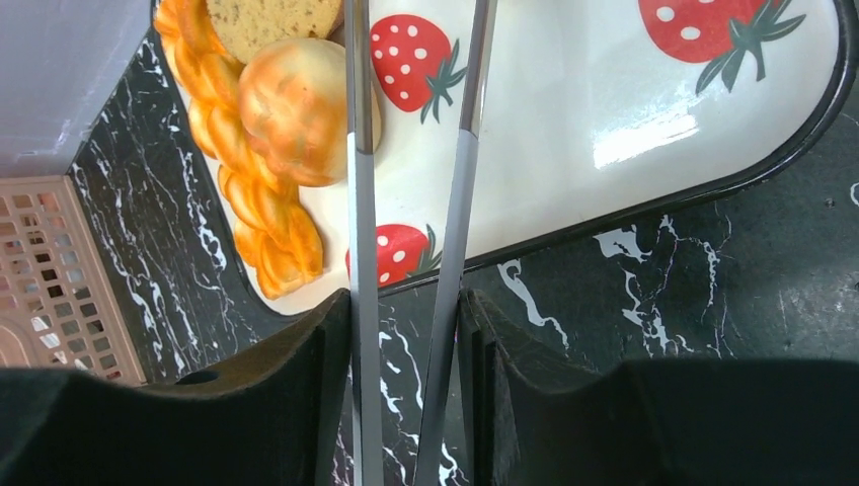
Checking alignment with the white strawberry-print tray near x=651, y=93: does the arm go left or right?
Right
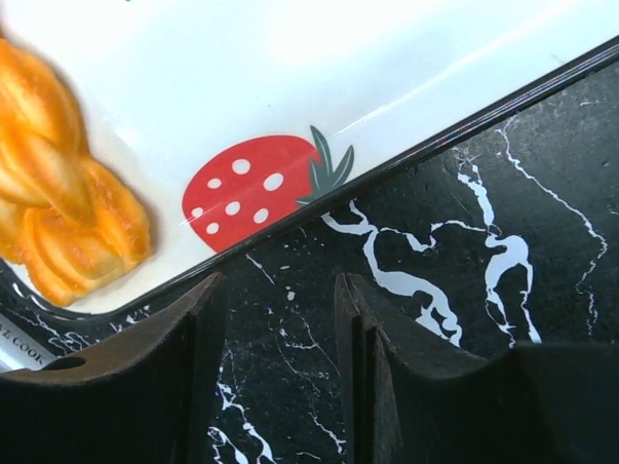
Checking alignment with the long braided orange loaf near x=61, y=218: does the arm go left or right?
Left
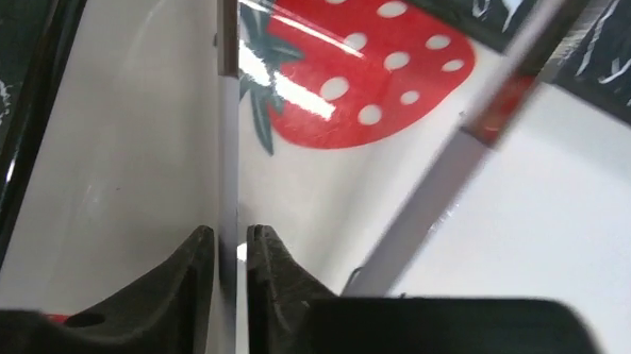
Checking alignment with the white strawberry-print tray near x=365, y=76: does the arm go left or right?
Right
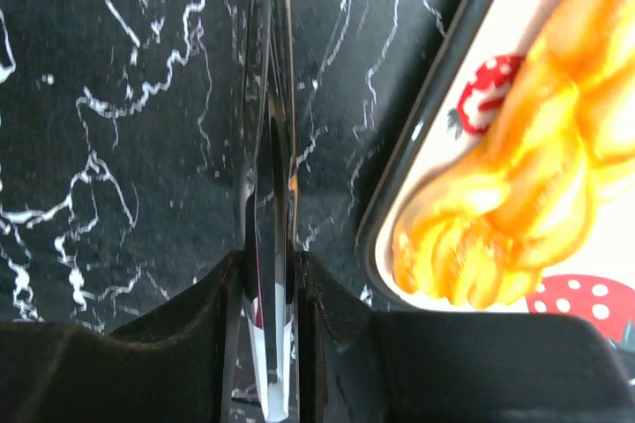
Checking alignment with the white strawberry-print tray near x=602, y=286: does the arm go left or right?
Right
